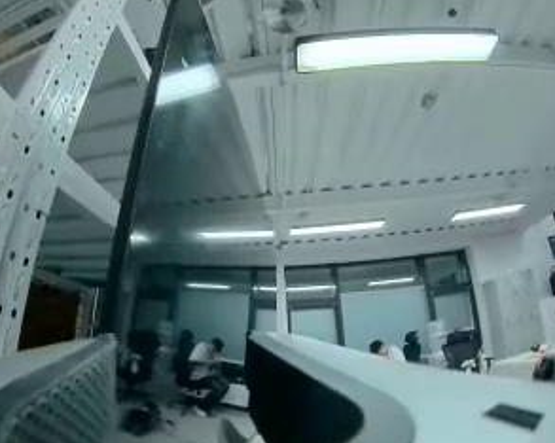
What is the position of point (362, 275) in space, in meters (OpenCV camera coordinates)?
(1.502, 0.938, 5.182)

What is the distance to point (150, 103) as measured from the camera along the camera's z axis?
20.4cm

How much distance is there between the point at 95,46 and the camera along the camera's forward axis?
37.8 centimetres

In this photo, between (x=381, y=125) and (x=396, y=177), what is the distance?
1025 millimetres

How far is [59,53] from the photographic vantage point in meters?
0.279

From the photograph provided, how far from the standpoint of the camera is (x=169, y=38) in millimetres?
242

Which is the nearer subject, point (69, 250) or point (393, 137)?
point (69, 250)

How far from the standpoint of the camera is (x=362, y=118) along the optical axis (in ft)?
8.050

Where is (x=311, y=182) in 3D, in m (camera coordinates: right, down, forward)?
(0.400, -0.443, 3.385)

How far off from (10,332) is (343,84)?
2332mm

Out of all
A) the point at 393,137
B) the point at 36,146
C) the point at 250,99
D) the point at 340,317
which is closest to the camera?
the point at 36,146

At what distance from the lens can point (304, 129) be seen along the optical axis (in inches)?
98.74

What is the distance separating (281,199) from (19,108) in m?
3.374

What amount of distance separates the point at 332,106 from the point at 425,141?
3.895 feet

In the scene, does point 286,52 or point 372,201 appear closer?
point 286,52

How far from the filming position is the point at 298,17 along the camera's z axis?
1157 mm

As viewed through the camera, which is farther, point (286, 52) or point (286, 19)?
point (286, 52)

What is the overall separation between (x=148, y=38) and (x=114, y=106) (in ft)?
2.364

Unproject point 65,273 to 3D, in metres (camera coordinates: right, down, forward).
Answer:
(-0.796, 0.224, 0.891)

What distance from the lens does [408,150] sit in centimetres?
296.7

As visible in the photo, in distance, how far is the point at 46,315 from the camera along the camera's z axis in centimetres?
90.4

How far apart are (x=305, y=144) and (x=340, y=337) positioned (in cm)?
335.4

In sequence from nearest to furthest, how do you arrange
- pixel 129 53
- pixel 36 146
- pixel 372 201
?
pixel 36 146
pixel 129 53
pixel 372 201
